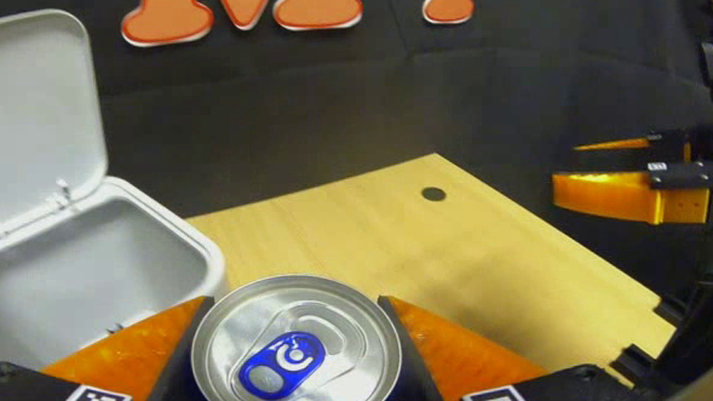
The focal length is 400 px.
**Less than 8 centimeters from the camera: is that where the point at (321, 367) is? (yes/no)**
No.

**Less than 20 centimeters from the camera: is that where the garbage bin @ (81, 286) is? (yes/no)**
No.

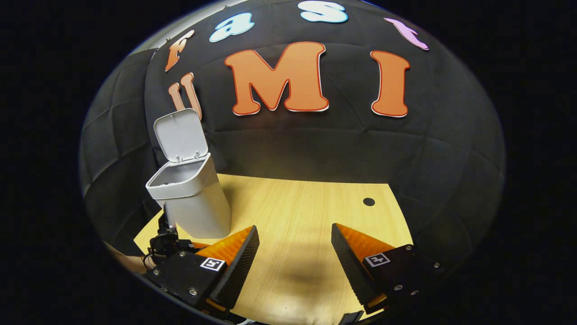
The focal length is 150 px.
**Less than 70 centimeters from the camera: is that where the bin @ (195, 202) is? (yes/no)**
Yes.

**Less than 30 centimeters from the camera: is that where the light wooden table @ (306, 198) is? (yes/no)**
No.

